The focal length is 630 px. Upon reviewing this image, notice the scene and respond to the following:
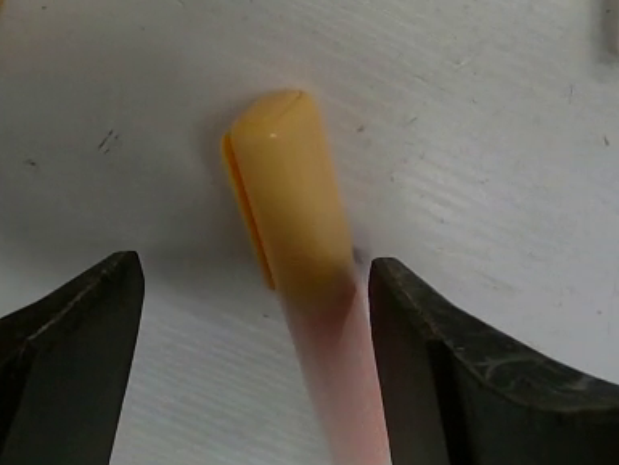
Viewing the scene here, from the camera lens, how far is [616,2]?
13.3 cm

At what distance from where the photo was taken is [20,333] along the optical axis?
9.1cm

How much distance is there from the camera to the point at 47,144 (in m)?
0.142

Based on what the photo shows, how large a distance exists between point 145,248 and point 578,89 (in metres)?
0.108

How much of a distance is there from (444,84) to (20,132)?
9.7 centimetres

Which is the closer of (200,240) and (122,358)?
(122,358)

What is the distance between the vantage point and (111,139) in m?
0.142

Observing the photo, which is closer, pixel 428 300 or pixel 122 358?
pixel 428 300

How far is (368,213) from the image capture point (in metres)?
0.154

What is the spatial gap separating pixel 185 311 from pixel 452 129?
0.081 m

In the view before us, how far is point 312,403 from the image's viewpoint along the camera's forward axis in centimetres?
17.8

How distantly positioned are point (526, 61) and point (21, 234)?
0.125 meters

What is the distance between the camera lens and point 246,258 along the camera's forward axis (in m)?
0.159

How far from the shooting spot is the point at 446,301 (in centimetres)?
11.0

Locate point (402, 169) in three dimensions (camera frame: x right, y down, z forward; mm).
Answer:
(22, -15, 149)

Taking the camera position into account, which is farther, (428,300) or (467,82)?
(467,82)

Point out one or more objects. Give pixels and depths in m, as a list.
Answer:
- pink pen (311, 267): 0.145 m

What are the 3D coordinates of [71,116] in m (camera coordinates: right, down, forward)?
(-0.054, -0.026, 0.139)
